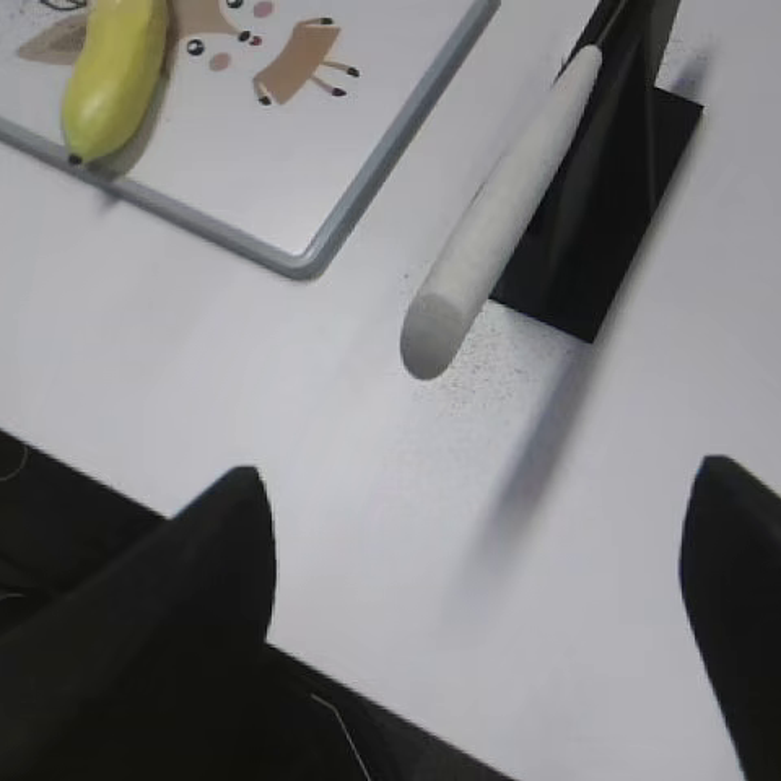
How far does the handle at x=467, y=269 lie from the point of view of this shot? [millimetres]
Looking through the camera, the handle at x=467, y=269 is about 229 millimetres away.

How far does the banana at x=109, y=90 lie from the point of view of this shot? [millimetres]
Looking through the camera, the banana at x=109, y=90 is about 379 millimetres away.

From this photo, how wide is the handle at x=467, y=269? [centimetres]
The span of the handle at x=467, y=269 from edge to edge is 1.8 centimetres.

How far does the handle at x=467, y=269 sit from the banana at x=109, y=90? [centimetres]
The estimated distance from the handle at x=467, y=269 to the banana at x=109, y=90 is 25.0 centimetres.

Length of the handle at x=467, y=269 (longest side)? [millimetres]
The estimated length of the handle at x=467, y=269 is 128 millimetres.

